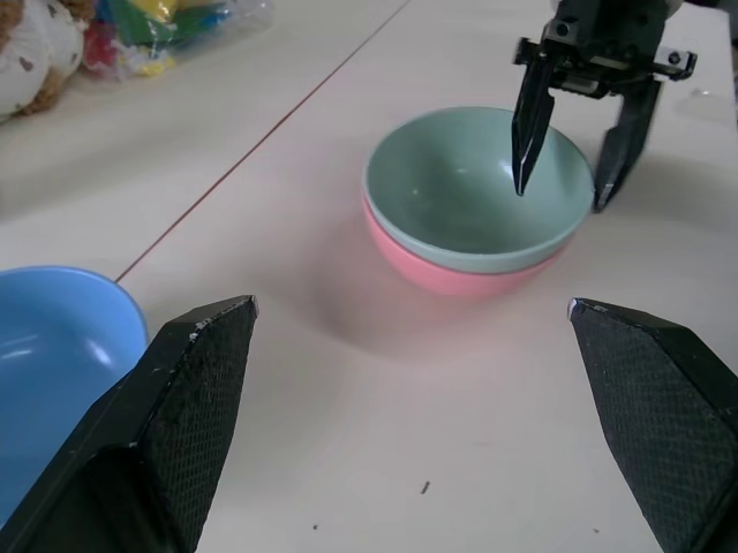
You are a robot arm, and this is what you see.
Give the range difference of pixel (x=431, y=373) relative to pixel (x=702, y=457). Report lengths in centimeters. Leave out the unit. 18.6
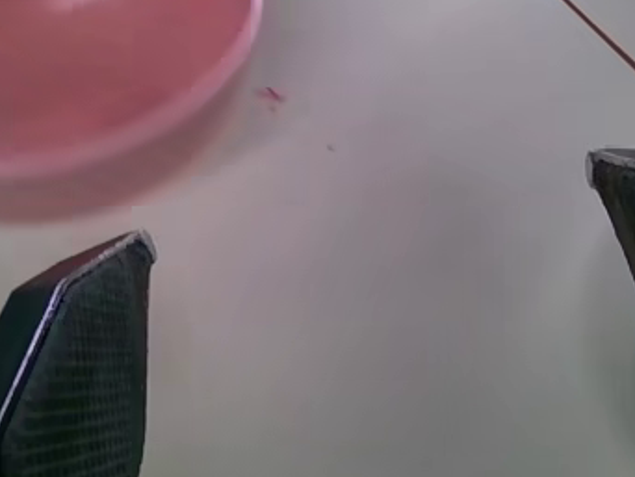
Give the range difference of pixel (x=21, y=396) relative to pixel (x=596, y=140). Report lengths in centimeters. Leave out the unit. -22.1
